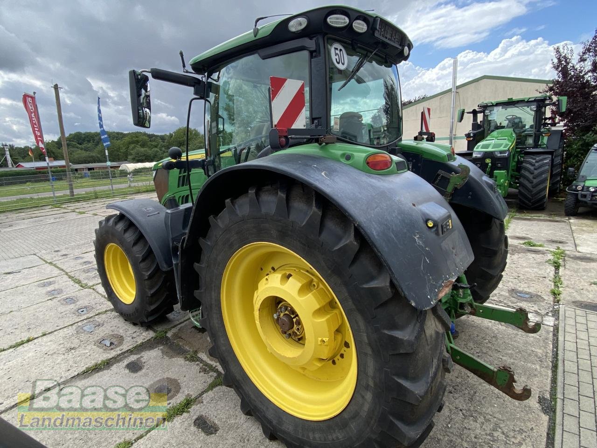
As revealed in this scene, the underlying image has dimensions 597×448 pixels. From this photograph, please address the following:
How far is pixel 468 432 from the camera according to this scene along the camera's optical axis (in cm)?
184

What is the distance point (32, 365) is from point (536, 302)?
4.58 metres

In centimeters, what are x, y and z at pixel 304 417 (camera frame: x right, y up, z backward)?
(3, -97, -164)

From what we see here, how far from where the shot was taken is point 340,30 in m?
1.84

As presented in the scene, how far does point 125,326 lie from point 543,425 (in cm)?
328

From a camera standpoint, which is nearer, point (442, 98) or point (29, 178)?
point (29, 178)

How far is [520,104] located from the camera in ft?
29.4

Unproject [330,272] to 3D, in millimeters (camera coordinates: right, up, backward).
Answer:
(136, -205, -1379)

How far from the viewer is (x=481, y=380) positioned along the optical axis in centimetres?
225

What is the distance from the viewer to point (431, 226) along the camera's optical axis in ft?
4.63

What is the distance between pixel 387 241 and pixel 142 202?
2.47 metres

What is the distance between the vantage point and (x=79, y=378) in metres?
2.38

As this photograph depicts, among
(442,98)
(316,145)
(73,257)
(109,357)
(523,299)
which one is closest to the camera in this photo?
(316,145)

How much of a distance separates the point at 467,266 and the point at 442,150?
163 cm

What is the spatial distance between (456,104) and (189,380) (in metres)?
21.0

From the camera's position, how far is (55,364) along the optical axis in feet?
8.37

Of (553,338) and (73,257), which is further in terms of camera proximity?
(73,257)

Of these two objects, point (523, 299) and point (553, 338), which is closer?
point (553, 338)

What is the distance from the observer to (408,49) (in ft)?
8.12

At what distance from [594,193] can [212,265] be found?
27.0 ft

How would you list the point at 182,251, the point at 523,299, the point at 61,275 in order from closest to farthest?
1. the point at 182,251
2. the point at 523,299
3. the point at 61,275

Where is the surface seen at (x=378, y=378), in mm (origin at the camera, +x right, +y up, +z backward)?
(326, -628, -1324)

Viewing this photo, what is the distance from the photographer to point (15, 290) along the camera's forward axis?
13.3ft
